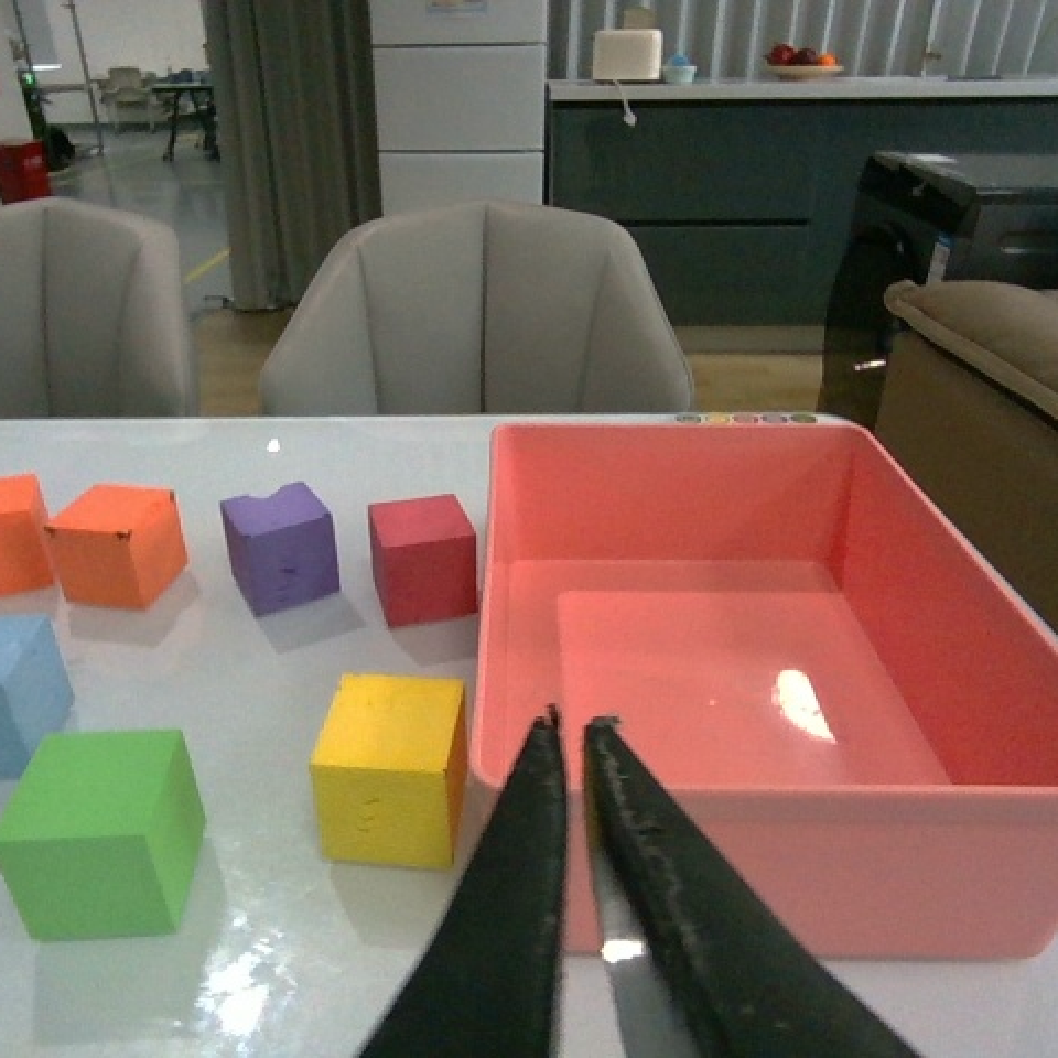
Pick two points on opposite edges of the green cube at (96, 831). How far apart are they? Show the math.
Actual size ≈ 8.5 cm
Endpoints: (94, 731), (100, 934)
Size in the image = sqrt((100 - 94)^2 + (934 - 731)^2) = 203 px
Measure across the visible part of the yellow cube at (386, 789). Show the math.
Actual size ≈ 8.4 cm
Endpoints: (381, 862), (395, 677)
Size in the image = sqrt((395 - 381)^2 + (862 - 677)^2) = 186 px
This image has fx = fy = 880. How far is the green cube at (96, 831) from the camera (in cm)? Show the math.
Depth = focal length * actual size / size in the image = 880 * 8.5 / 203 = 36.8 cm
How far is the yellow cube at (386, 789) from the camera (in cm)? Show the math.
Depth = focal length * actual size / size in the image = 880 * 8.4 / 186 = 39.7 cm
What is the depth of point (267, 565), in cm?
56.3
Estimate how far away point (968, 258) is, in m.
1.69
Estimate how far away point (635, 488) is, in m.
0.60
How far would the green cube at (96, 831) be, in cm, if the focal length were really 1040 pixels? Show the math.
Depth = focal length * actual size / size in the image = 1040 * 8.5 / 203 = 43.5 cm
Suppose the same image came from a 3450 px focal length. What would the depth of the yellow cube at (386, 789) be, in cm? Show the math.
Depth = focal length * actual size / size in the image = 3450 * 8.4 / 186 = 155.8 cm
